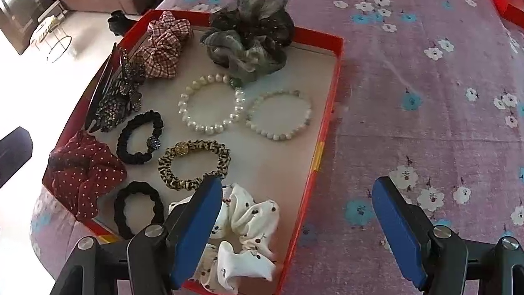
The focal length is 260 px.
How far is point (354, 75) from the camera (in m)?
0.274
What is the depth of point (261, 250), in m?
0.157
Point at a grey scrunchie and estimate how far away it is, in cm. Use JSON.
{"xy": [251, 41], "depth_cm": 23.3}
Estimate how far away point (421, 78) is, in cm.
27.4
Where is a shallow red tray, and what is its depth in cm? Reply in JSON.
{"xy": [327, 112], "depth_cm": 22.3}
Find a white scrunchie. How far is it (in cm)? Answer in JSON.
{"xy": [245, 230], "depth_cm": 16.4}
